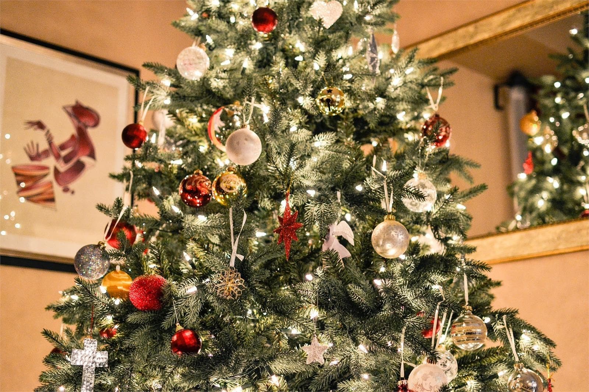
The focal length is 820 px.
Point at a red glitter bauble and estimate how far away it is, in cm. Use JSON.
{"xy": [147, 292], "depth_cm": 162.9}
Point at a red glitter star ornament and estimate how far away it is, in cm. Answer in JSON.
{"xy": [288, 228], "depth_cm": 166.4}
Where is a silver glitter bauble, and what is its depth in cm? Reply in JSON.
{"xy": [390, 238], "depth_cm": 164.8}
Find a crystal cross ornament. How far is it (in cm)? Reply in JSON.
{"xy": [89, 362], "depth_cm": 166.1}
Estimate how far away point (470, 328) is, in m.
1.678
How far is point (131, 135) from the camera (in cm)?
198.9
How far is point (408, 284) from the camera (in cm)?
167.7
